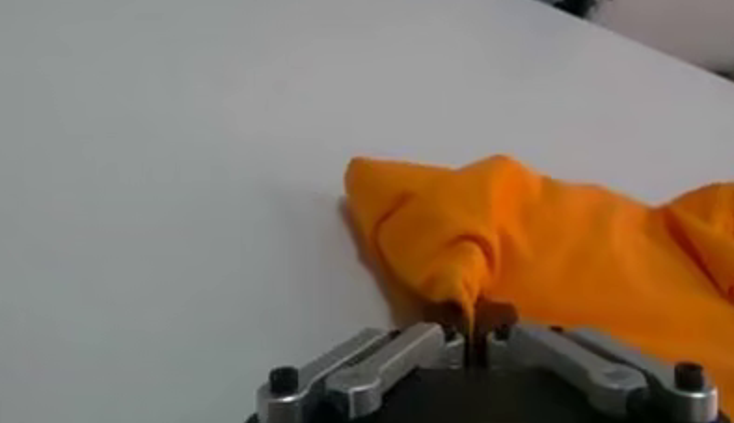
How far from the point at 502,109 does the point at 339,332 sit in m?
0.234

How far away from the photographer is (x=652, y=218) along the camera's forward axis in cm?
33.0

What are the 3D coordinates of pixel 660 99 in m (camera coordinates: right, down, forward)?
(0.279, -0.105, 0.546)

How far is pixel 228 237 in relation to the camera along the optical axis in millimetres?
232

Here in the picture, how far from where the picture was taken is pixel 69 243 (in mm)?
208

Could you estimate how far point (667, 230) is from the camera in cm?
32.8

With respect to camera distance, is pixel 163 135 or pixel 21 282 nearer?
pixel 21 282

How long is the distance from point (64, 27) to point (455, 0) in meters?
0.336

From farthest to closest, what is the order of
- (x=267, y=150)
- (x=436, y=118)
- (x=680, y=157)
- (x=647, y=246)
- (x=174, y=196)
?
(x=680, y=157), (x=436, y=118), (x=647, y=246), (x=267, y=150), (x=174, y=196)

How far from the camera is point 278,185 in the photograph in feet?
0.867

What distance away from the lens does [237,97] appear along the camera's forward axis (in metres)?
0.298

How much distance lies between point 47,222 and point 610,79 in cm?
47.3

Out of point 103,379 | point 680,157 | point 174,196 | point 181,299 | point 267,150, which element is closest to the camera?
point 103,379

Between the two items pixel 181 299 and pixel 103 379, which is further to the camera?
pixel 181 299

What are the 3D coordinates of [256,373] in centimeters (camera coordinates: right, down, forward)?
(-3.3, 4.9, 19.7)

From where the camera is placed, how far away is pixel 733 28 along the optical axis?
215.4 centimetres

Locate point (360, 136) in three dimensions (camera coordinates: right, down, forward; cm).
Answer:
(-0.2, -3.8, 31.3)

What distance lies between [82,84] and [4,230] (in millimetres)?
85

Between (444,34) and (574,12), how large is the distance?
5.243 feet

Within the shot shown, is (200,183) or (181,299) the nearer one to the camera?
(181,299)

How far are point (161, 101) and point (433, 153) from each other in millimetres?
136

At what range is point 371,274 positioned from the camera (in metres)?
0.257

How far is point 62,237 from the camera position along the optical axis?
208 mm
